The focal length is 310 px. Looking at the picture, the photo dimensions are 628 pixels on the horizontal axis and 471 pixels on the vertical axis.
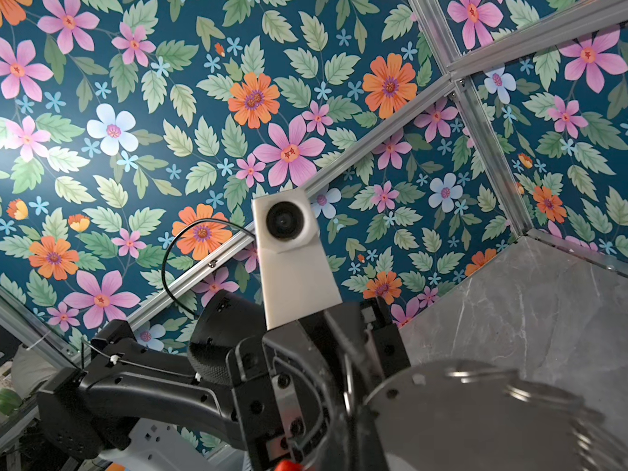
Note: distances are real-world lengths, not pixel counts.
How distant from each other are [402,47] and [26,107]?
72.5cm

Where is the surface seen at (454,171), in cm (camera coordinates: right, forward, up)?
(34.2, 72.3, 14.4)

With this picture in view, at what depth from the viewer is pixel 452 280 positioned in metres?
0.798

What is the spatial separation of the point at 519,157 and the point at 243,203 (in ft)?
1.986

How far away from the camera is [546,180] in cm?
58.9

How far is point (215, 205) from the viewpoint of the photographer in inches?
28.04

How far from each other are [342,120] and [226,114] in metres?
0.238

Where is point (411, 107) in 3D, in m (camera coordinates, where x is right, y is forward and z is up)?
(0.213, 0.659, 0.256)

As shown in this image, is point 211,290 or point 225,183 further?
point 211,290

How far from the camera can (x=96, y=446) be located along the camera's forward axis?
0.375 m

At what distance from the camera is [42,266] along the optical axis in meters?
0.725

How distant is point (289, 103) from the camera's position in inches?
26.26

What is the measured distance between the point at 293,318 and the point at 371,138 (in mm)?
561

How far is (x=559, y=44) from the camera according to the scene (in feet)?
1.328

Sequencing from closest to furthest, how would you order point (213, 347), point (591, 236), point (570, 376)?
1. point (213, 347)
2. point (570, 376)
3. point (591, 236)

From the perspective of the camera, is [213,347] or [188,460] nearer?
[213,347]

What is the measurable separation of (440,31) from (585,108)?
12.59 inches

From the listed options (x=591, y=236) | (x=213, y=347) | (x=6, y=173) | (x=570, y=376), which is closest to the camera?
(x=213, y=347)

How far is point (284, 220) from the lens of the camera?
0.650ft

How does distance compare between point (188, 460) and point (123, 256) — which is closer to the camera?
point (188, 460)

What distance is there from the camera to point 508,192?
0.716 metres

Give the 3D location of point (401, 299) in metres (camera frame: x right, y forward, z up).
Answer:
(0.236, 0.802, -0.158)

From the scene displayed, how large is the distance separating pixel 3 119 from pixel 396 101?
74.8cm
